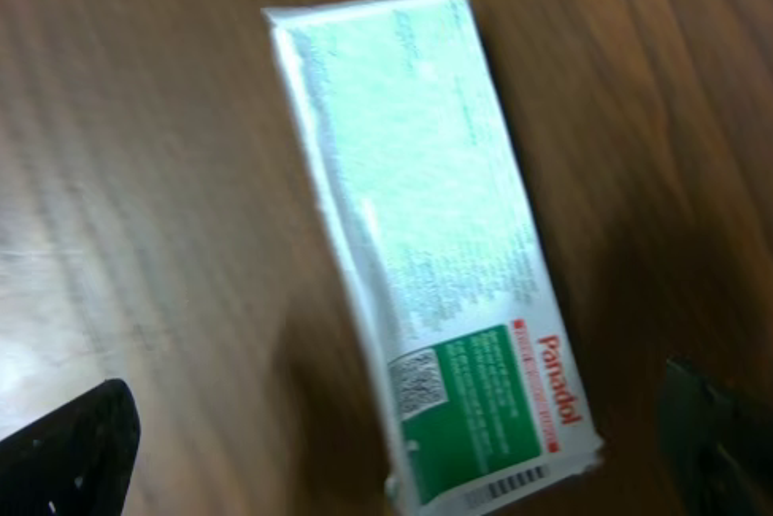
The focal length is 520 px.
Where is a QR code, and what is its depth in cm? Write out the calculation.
Position in the image: (421, 389)
Edge pixels: (410, 354), (425, 409)
Span in the image = √((425 - 410)² + (409 - 354)²) = 57 px
Physical span ≈ 1.3 cm
Distance = focal length × physical span / span in the image = 520 × 1.3 / 57 = 11.9 cm
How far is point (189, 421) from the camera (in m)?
0.14
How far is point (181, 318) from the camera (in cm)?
14.0
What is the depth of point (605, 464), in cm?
15.0
